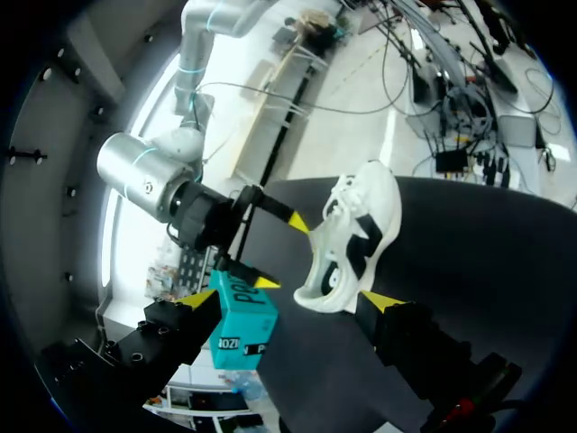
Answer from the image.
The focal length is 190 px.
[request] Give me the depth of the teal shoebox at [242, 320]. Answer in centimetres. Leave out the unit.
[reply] 47.3
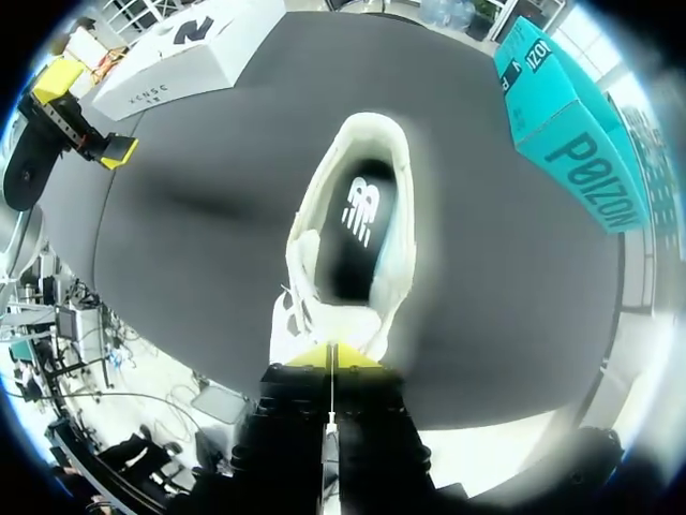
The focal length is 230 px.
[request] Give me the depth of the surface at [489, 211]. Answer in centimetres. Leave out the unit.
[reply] 23.2
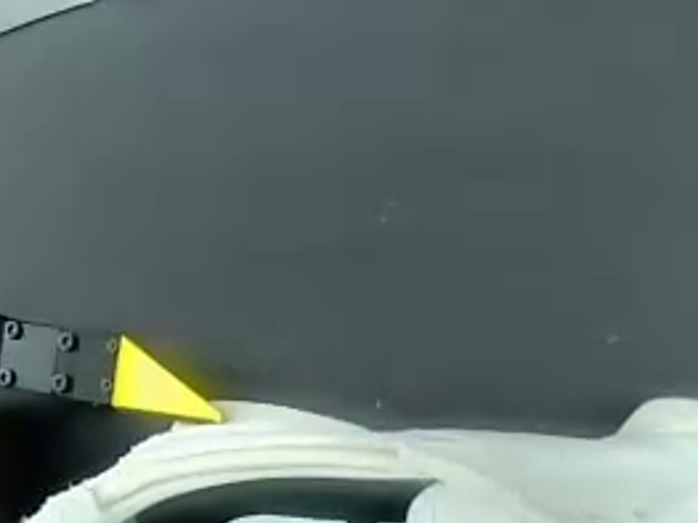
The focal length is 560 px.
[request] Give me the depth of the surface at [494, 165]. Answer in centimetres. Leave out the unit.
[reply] 21.8
